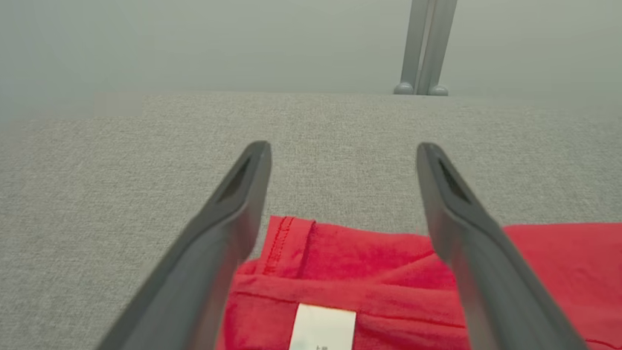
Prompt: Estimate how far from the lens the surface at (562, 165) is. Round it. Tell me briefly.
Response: Along the camera's viewing axis, the surface at (562, 165) is 30 centimetres out.

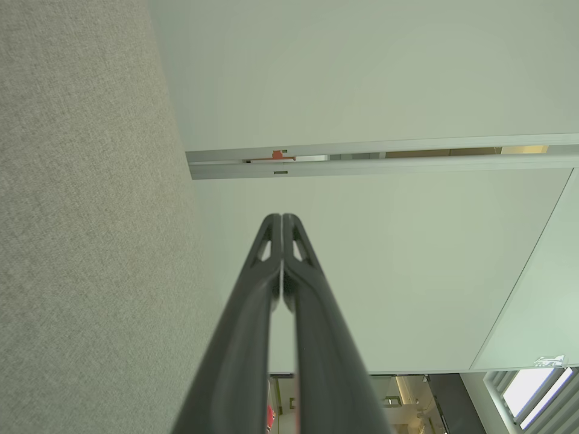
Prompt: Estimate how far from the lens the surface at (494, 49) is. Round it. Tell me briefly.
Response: Along the camera's viewing axis, the surface at (494, 49) is 60 centimetres out.

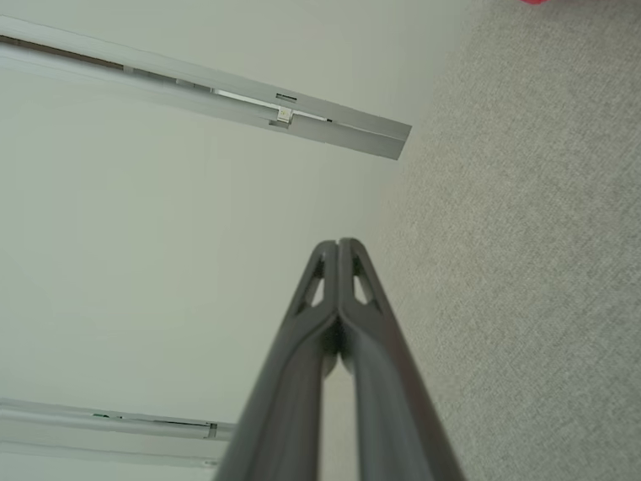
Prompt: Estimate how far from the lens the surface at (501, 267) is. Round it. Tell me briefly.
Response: Along the camera's viewing axis, the surface at (501, 267) is 23 centimetres out.

